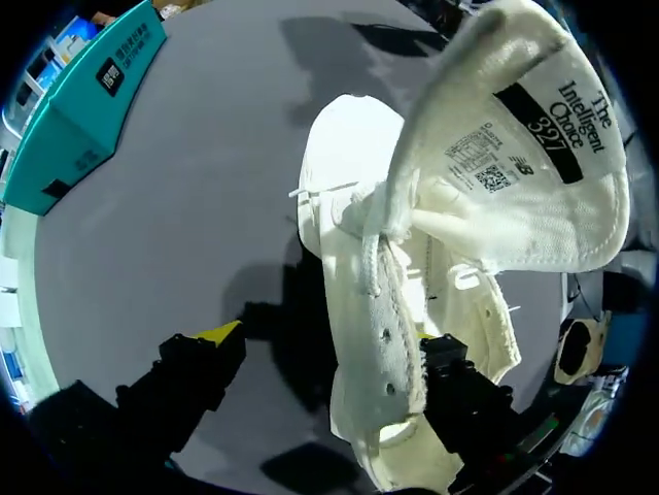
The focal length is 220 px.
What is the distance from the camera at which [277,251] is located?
0.165 meters

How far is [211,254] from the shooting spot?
16.1 centimetres

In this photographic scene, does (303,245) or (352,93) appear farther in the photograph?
(352,93)

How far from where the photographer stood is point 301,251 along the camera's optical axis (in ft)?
0.546

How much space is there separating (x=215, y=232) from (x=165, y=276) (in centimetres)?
6.4

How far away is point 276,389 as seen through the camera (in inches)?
5.84

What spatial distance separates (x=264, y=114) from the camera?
0.183 m

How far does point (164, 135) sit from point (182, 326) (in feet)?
0.665

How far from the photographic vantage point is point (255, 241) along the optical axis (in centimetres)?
16.5

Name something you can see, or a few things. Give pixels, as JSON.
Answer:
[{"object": "printed size label", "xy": [485, 168]}]

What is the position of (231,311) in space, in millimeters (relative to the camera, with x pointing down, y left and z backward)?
(51, 71, -156)

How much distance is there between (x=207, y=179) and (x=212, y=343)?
0.149 metres

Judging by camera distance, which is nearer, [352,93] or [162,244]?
[162,244]

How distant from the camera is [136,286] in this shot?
150mm

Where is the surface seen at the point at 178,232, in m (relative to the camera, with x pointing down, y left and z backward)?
(-0.012, 0.125, -0.161)

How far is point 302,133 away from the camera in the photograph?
182 mm

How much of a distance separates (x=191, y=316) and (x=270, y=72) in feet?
0.894
